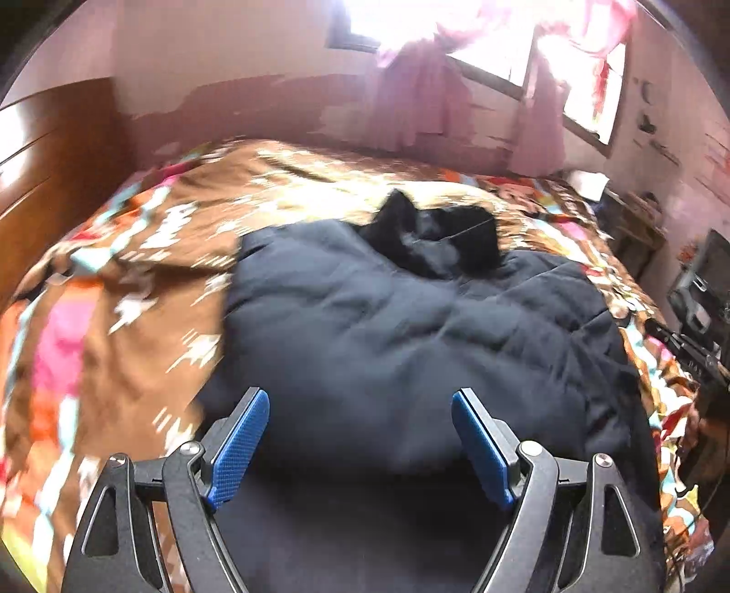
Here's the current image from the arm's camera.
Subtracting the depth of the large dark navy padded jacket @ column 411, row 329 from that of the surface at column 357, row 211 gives 23.1 centimetres.
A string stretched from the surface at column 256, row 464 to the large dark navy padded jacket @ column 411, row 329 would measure 14.9 centimetres.
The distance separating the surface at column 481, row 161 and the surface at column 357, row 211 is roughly 97.4 centimetres.
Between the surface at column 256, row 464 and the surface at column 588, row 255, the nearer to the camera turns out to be the surface at column 256, row 464.
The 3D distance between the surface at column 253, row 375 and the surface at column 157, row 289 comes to 25.1 centimetres.
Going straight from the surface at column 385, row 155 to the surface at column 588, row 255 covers 82.7 centimetres.
